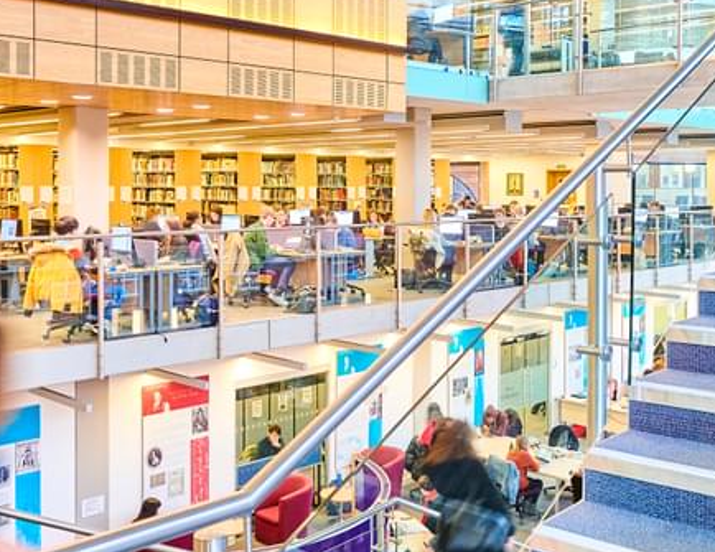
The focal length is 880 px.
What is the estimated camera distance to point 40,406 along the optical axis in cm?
939

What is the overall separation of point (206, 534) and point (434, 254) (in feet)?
26.4

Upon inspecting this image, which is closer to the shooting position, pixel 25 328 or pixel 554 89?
pixel 25 328

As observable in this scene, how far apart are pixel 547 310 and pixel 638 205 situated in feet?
2.56

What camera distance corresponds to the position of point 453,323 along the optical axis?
112 inches

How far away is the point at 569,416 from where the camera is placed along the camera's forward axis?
3249 mm

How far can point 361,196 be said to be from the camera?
2507 cm

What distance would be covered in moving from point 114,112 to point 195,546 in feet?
38.0

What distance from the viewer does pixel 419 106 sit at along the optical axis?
1348 centimetres

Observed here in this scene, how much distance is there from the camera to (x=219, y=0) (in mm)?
9794

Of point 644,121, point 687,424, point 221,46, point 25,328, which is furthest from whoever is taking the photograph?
point 221,46

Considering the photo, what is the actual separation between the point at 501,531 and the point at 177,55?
7697 mm

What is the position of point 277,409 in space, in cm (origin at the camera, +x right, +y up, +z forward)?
(-103, -173, 1189)

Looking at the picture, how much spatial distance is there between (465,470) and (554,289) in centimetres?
72

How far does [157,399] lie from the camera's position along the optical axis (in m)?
10.2

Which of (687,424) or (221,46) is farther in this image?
(221,46)

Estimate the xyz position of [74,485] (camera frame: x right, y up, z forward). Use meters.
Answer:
(-3.00, -2.20, 9.80)

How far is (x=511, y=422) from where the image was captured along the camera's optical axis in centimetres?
316

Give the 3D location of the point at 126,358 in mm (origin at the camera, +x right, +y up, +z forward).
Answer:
(-2175, -752, 8556)

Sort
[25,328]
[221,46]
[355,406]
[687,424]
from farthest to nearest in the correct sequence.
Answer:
[221,46] > [25,328] > [687,424] > [355,406]

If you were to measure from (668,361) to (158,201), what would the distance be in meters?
19.7

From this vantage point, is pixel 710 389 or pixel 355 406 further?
pixel 710 389

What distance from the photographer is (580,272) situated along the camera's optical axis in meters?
3.27
